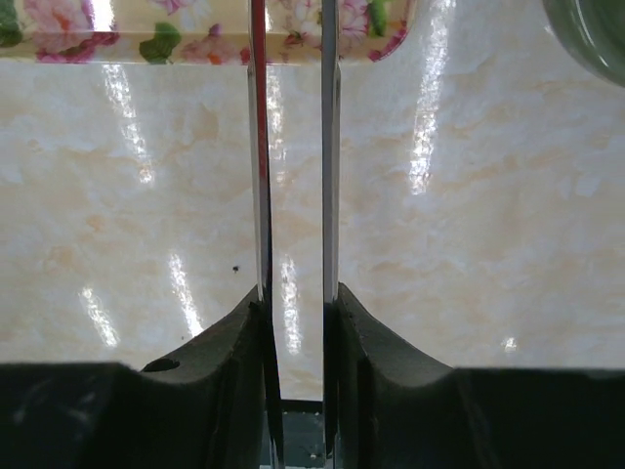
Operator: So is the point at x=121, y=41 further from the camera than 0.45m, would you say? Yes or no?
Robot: No.
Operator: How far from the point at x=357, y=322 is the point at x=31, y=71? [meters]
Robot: Approximately 0.219m.
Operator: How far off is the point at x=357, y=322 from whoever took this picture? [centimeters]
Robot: Approximately 10.0cm.
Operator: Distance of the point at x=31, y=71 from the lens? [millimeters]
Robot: Approximately 200mm.
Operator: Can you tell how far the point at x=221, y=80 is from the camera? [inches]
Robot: Approximately 7.8in.
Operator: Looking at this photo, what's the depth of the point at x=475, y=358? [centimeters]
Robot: Approximately 32.2cm.
